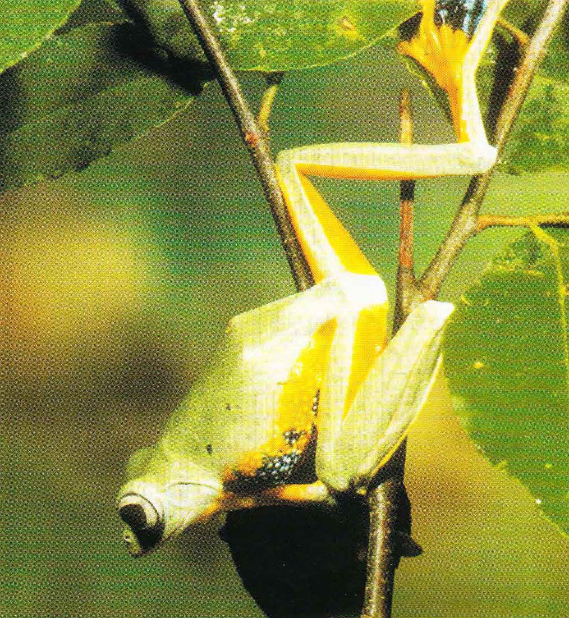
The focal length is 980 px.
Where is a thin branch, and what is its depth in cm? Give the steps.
Pixel: (405, 228)
Edges: (395, 332), (405, 90)
Size in pixels = sqrt((405 - 395)^2 + (332 - 90)^2) = 242 px
Real size ≈ 4.1 cm
Depth = focal length * real size / size in pixels = 980 * 4.1 / 242 = 16.6 cm
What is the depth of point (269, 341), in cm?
16.5
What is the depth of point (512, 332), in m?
0.155
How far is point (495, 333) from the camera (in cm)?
15.5
